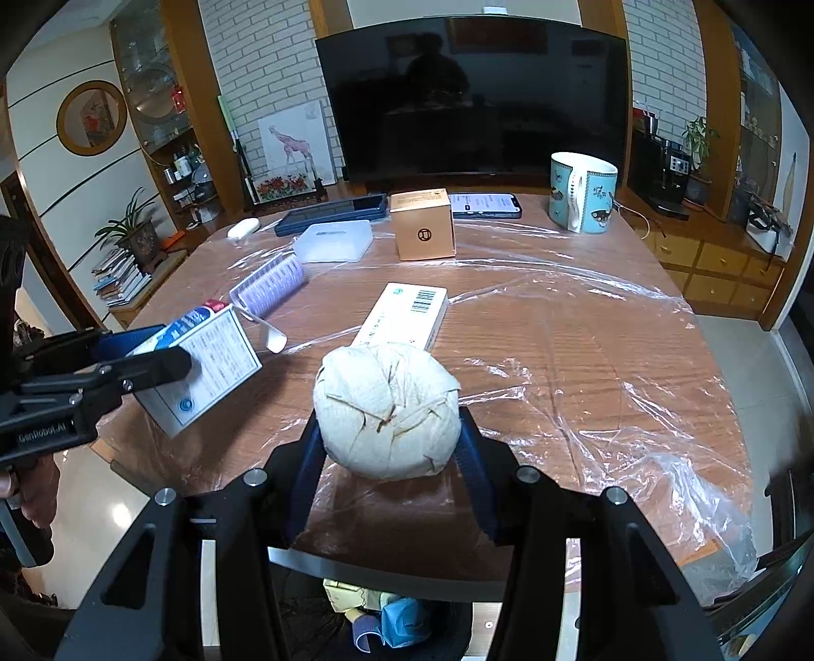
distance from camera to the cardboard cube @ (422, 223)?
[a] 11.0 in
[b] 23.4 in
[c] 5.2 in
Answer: [a] 11.0 in
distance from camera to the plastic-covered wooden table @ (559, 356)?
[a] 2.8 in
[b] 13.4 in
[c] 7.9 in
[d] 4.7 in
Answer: [c] 7.9 in
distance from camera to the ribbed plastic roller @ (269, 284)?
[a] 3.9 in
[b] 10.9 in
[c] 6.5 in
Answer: [b] 10.9 in
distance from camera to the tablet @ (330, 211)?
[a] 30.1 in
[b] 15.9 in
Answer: [b] 15.9 in
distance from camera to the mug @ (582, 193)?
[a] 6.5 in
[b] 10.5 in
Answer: [b] 10.5 in
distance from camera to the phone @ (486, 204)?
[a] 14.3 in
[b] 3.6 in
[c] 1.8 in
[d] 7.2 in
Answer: [a] 14.3 in
